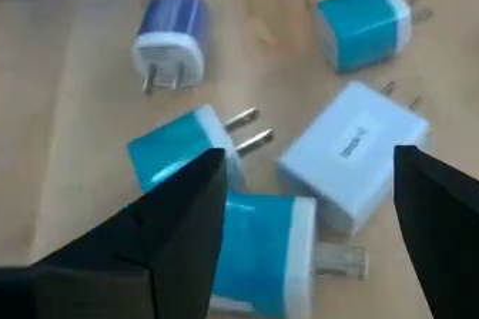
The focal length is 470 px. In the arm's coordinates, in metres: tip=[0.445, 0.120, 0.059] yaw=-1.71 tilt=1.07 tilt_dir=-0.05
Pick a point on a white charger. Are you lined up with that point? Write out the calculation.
White charger: pixel (352, 157)
Going straight down, the gripper lands at: (335, 275)
Gap right in the image ~ 0.010 m
Gap up in the image ~ 0.032 m
Image right, in the arm's axes = (cos(yaw), sin(yaw)) = (cos(-1.71), sin(-1.71)) = (-0.139, -0.990)
Image up, in the arm's axes = (-sin(yaw), cos(yaw)) = (0.990, -0.139)
Move = gap right * image right + gap up * image up = 0.010 * (-0.139, -0.990) + 0.032 * (0.990, -0.139) = (0.030, -0.014) m
Target = tip + move = (0.445, 0.120) + (0.030, -0.014) = (0.475, 0.106) m
Distance to move = sqrt(0.030**2 + (-0.014)**2) = 0.033 m
Lined up (within 0.02 m)? 0.033 >= 0.02, so no
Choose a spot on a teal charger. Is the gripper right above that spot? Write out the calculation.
Teal charger: pixel (267, 254)
Going straight down, the gripper lands at: (335, 275)
Gap right in the image ~ -0.019 m
Gap up in the image ~ -0.003 m
Image right, in the arm's axes = (cos(yaw), sin(yaw)) = (cos(-1.71), sin(-1.71)) = (-0.139, -0.990)
Image up, in the arm's axes = (-sin(yaw), cos(yaw)) = (0.990, -0.139)
Move = gap right * image right + gap up * image up = -0.019 * (-0.139, -0.990) + (-0.003) * (0.990, -0.139) = (0.000, 0.019) m
Target = tip + move = (0.445, 0.120) + (0.000, 0.019) = (0.445, 0.139) m
Distance to move = sqrt(0.000**2 + 0.019**2) = 0.019 m
Lined up (within 0.02 m)? 0.019 < 0.02, so yes
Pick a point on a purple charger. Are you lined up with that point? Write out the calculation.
Purple charger: pixel (171, 37)
Going straight down, the gripper lands at: (335, 275)
Gap right in the image ~ -0.060 m
Gap up in the image ~ 0.091 m
Image right, in the arm's axes = (cos(yaw), sin(yaw)) = (cos(-1.71), sin(-1.71)) = (-0.139, -0.990)
Image up, in the arm's axes = (-sin(yaw), cos(yaw)) = (0.990, -0.139)
Move = gap right * image right + gap up * image up = -0.060 * (-0.139, -0.990) + 0.091 * (0.990, -0.139) = (0.098, 0.047) m
Target = tip + move = (0.445, 0.120) + (0.098, 0.047) = (0.543, 0.167) m
Distance to move = sqrt(0.098**2 + 0.047**2) = 0.109 m
Lined up (within 0.02 m)? 0.109 >= 0.02, so no
